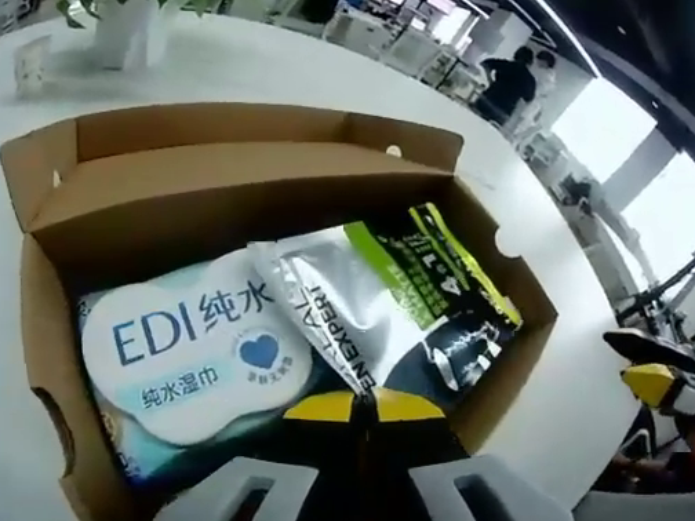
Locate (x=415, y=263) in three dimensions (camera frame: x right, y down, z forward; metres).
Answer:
(0.040, 0.002, 0.170)

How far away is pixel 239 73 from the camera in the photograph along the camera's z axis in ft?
1.24

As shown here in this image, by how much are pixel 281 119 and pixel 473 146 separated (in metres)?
0.55

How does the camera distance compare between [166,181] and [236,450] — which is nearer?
[236,450]

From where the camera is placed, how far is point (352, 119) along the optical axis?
315 mm

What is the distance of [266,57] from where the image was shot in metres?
0.47

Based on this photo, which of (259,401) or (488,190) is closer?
(259,401)

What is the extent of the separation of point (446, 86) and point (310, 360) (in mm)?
4309

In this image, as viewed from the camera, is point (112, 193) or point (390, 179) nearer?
point (112, 193)

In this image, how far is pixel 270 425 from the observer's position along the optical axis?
100 millimetres

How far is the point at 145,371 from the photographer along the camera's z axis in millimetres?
86

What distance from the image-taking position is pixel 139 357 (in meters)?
0.09

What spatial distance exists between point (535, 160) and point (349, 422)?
5.28m

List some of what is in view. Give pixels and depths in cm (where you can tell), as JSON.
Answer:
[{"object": "silver pouch", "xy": [344, 324], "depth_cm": 12.7}, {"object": "open shoe box", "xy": [46, 359]}]

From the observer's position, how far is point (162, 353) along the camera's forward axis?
9.3 centimetres

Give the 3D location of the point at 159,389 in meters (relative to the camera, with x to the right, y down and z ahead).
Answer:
(-0.071, 0.048, 0.085)

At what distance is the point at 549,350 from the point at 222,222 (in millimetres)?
392

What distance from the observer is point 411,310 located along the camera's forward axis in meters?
0.15
